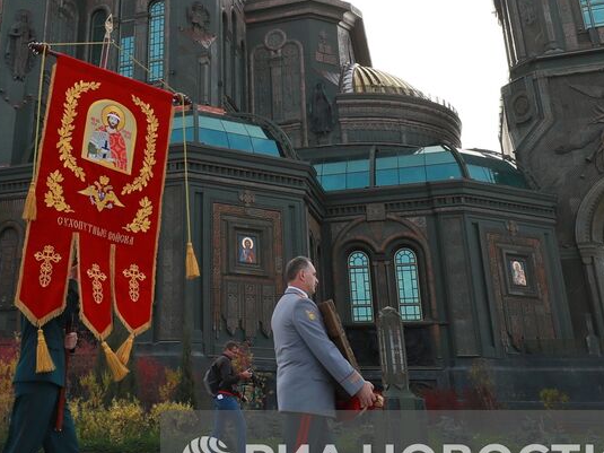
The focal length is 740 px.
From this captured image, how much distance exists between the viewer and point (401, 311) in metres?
25.5

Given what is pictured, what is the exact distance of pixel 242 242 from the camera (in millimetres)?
22174

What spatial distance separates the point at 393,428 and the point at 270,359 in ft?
25.3

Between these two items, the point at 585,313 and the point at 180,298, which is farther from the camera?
the point at 585,313

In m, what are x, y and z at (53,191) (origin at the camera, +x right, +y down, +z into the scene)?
(-2.22, -0.30, 6.40)

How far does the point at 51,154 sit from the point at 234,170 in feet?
52.6

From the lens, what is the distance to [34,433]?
186 inches

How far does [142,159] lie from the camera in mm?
7354

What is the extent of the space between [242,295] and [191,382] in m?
5.31

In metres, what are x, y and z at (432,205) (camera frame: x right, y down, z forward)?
(4.20, -0.80, 26.22)

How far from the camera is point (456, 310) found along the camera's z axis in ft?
82.1

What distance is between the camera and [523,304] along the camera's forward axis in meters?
25.7

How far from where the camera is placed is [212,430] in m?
11.6

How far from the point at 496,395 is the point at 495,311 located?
294 cm

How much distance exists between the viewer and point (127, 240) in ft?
22.9

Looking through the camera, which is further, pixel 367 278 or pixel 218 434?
pixel 367 278

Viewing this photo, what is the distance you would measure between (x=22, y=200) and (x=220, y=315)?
7266 millimetres

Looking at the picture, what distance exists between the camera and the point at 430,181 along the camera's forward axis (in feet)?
87.0

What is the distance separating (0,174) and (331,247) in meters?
11.5

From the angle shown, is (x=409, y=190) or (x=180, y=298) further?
(x=409, y=190)

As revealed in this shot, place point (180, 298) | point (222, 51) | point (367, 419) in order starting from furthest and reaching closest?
point (222, 51), point (180, 298), point (367, 419)

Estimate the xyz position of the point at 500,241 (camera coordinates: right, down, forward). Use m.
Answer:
(6.24, 0.36, 26.06)

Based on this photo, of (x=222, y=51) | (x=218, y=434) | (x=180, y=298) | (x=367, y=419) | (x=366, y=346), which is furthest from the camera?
(x=222, y=51)
